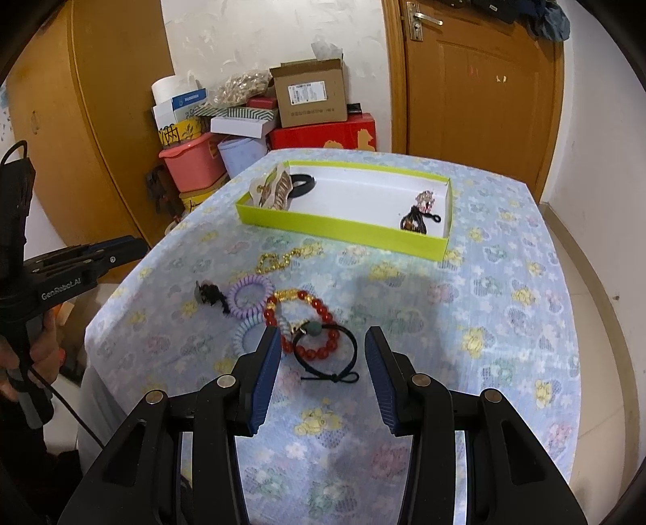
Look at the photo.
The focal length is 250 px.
farther from camera: the surface at x=250, y=169 than the surface at x=246, y=397? Answer in JSON.
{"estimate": true}
What's farther from the viewpoint: the lime-green tray @ x=342, y=233 or the surface at x=480, y=200? Answer in JSON.
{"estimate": "surface at x=480, y=200"}
Is the small dark charm @ x=208, y=295 nearer the camera than the surface at x=275, y=413, or is it the reverse? Answer in JSON.
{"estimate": "surface at x=275, y=413"}
which is nearer, the surface at x=214, y=196 or the surface at x=276, y=62
Answer in JSON.
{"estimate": "surface at x=214, y=196"}
From where this photo was taken, how far away is the surface at x=387, y=202 in centimetres? Answer in JSON.
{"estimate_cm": 33.6}
What distance separates the surface at x=214, y=196 from the lime-green tray @ x=342, y=233 in centimetres? Answer in JSON.
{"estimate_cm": 29.5}
